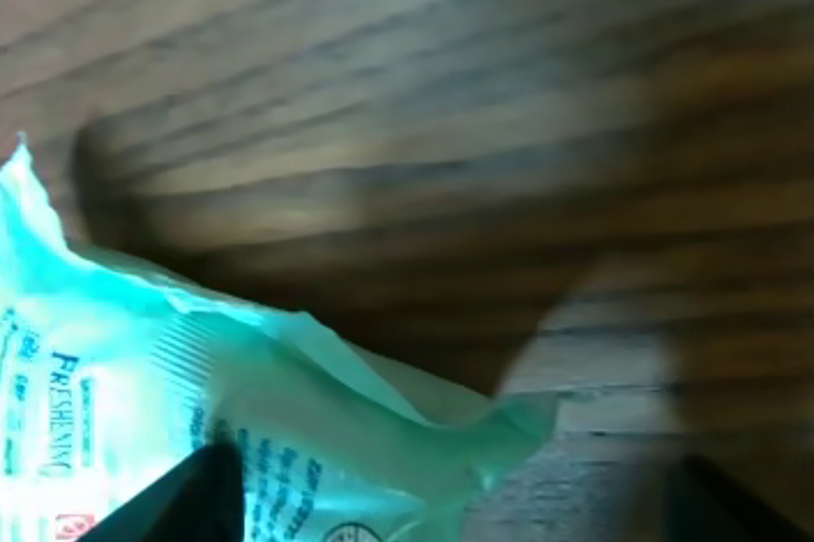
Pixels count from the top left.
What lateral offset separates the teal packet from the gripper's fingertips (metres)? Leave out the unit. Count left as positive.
0.040
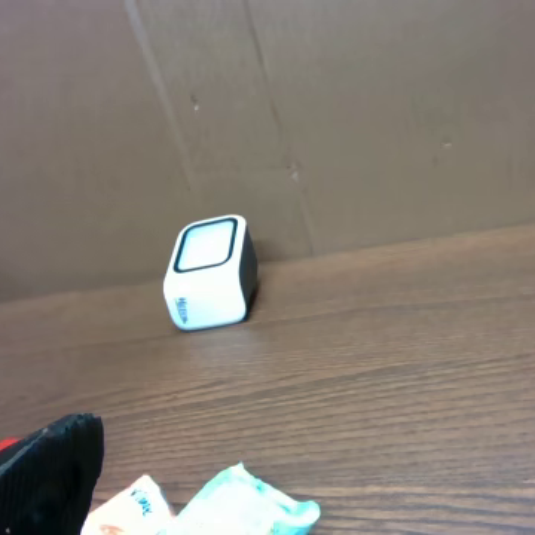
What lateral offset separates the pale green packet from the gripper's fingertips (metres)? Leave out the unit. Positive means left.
0.054
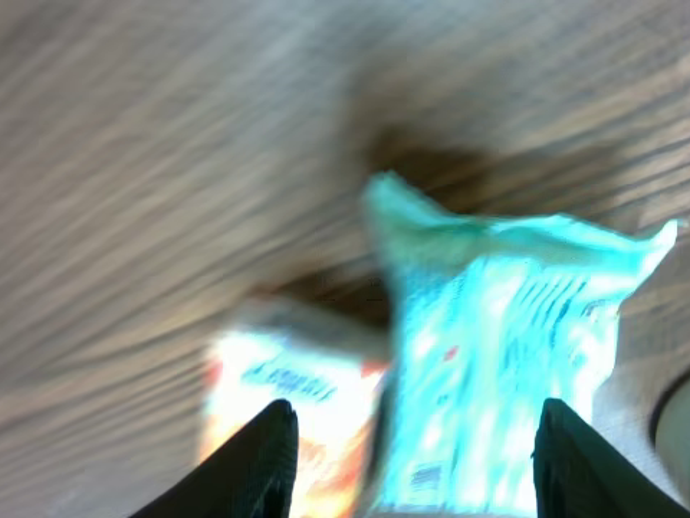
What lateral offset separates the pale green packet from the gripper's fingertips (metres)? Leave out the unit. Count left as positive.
-0.029
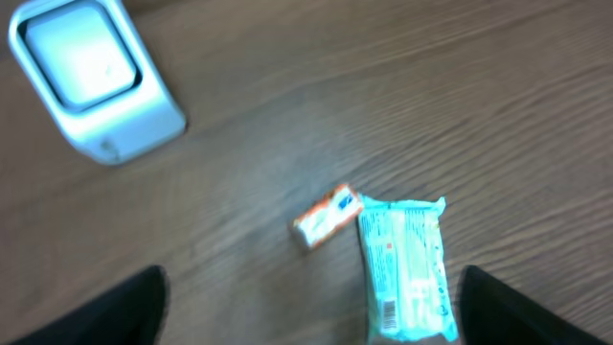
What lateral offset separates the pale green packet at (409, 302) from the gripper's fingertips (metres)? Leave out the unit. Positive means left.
-0.090
